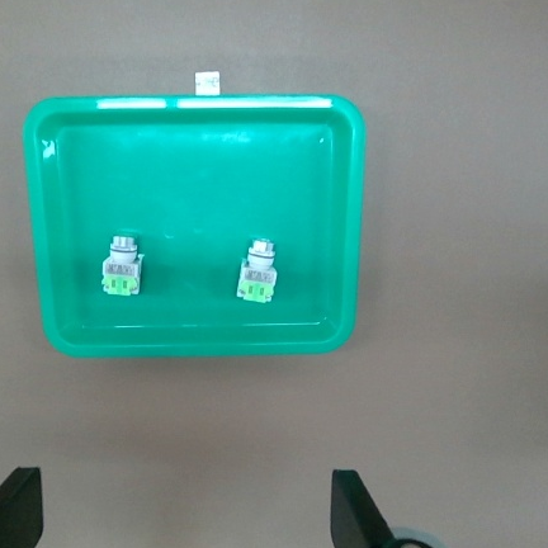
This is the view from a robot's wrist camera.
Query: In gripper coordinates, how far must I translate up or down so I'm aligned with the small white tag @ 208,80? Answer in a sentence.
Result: The up/down move of the end effector in its own frame that lines it up with the small white tag @ 208,80 is 9.7 inches up.
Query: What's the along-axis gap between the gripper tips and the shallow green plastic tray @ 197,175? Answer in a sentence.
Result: The along-axis distance from the fingertips to the shallow green plastic tray @ 197,175 works out to 14.3 inches.
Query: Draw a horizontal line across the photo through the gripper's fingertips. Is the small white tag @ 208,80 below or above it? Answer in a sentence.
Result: In the photo, the small white tag @ 208,80 is above the gripper's fingertips.
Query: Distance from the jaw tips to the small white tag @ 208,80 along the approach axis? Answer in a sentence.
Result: Moving straight along its axis, the tool tip reaches the level of the small white tag @ 208,80 after 13.7 inches.
